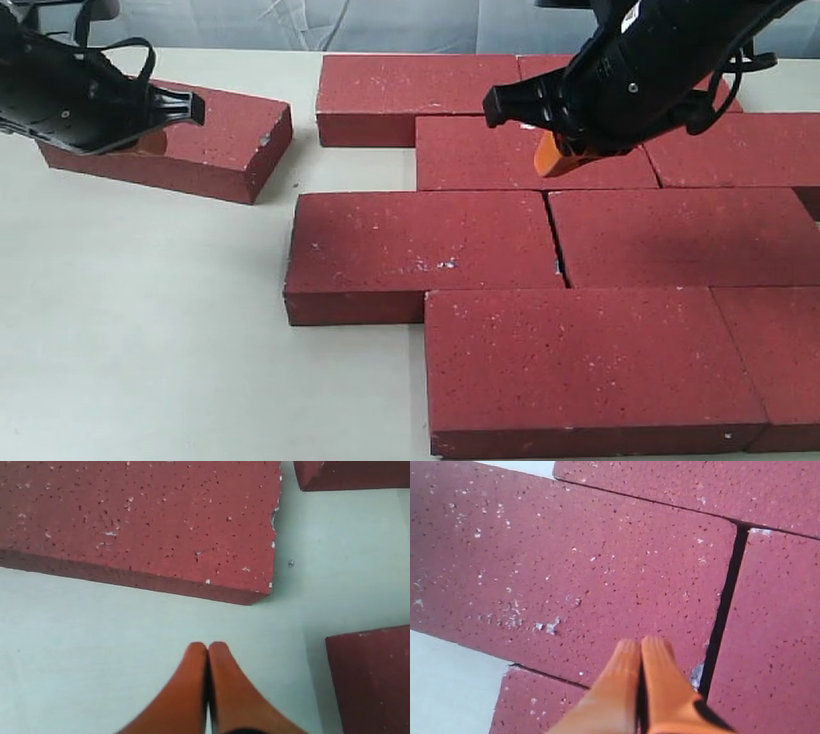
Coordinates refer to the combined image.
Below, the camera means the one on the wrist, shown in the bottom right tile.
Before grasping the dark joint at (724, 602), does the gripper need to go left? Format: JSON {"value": false}
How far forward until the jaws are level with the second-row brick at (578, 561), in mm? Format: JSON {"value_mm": 118}
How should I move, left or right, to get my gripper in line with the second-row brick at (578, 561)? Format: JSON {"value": "left"}
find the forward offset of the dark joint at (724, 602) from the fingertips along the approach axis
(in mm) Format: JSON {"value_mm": 95}
